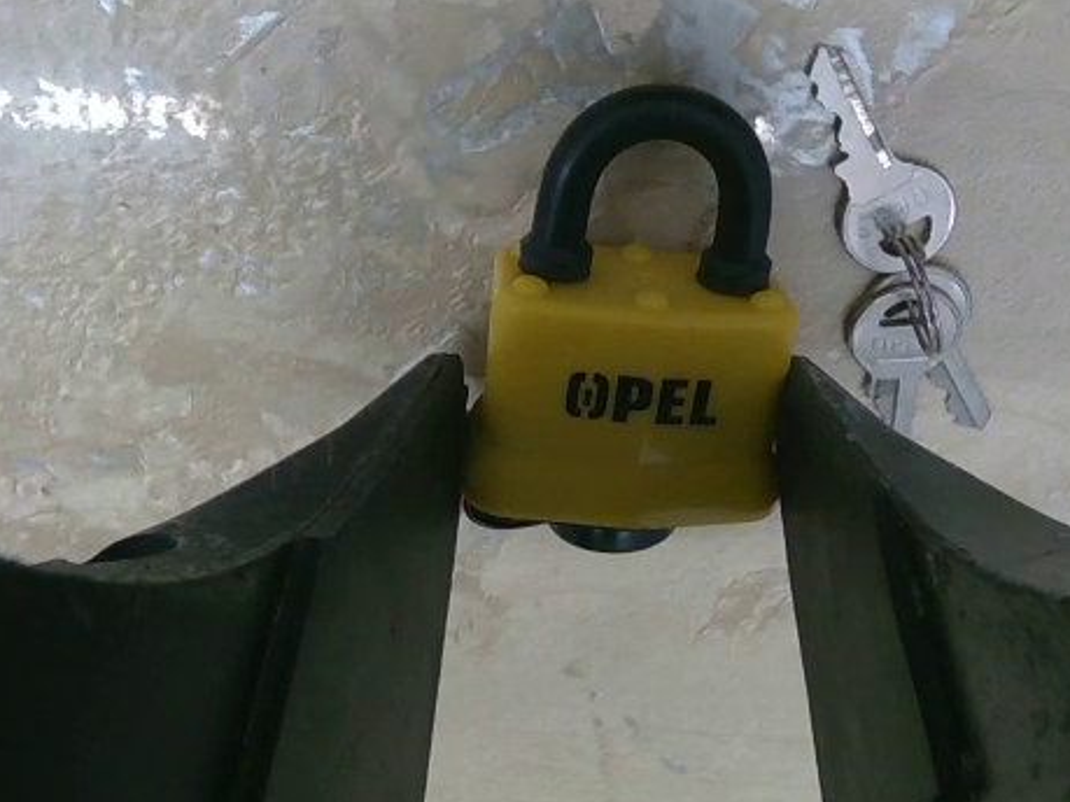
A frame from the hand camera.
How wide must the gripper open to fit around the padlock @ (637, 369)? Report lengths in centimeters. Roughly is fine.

Around 4 cm across.

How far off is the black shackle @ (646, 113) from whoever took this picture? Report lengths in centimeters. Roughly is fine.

The camera is 12 cm from the black shackle @ (646, 113).

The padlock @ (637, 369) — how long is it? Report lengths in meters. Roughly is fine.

Around 0.07 m, longest side.

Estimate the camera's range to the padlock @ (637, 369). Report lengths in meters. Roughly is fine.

0.13 m, roughly.

